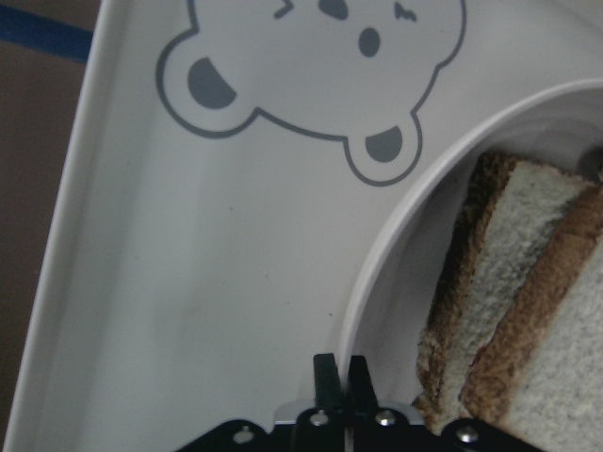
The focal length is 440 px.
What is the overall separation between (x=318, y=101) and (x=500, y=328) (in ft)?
0.352

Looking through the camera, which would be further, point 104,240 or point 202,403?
point 202,403

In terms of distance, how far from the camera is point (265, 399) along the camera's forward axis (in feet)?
0.569

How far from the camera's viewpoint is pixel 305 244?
0.166 m

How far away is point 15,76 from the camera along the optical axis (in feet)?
0.432

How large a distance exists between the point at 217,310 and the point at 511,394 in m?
0.110

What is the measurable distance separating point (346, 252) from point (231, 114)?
68mm

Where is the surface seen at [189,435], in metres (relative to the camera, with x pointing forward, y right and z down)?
(0.167, -0.044, 0.081)

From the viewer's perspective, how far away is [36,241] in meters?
0.140

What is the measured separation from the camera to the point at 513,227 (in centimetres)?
15.6

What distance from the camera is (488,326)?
161 millimetres

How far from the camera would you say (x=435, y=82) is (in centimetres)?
17.9

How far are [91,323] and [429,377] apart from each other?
125 millimetres

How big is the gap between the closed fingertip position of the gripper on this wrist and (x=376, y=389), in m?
0.018

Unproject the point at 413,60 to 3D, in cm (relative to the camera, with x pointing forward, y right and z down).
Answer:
(17.5, 4.3, -6.6)

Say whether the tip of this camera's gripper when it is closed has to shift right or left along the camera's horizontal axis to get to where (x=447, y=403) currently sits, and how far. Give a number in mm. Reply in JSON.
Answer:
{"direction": "right", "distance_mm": 42}

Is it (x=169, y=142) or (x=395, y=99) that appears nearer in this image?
(x=169, y=142)

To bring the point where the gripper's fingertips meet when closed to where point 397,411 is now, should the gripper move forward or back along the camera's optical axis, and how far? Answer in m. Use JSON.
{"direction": "back", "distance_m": 0.044}

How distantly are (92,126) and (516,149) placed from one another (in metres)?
0.150

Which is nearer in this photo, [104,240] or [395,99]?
[104,240]

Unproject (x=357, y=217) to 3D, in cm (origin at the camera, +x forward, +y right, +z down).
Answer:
(17.1, 2.0, -0.3)

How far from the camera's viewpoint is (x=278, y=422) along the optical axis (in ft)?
0.394

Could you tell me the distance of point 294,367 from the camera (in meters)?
0.173

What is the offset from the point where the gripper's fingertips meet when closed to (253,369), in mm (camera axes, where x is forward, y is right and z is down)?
(7, -32, -3)
